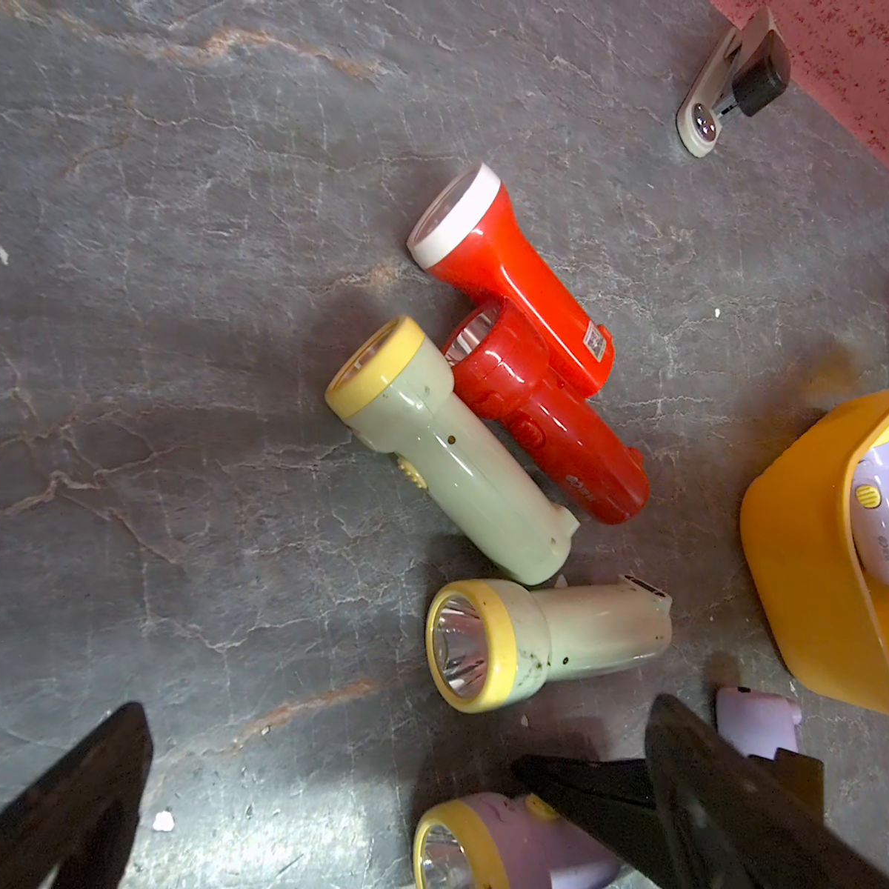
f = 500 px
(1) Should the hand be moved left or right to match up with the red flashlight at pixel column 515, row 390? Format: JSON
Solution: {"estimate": "right"}
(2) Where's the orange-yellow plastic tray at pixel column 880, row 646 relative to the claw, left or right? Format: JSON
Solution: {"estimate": "right"}
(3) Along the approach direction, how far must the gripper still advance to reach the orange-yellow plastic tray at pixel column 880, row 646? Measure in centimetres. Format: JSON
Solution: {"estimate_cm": 13.0}
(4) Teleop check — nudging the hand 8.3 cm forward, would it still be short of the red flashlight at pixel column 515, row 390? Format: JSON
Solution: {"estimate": true}
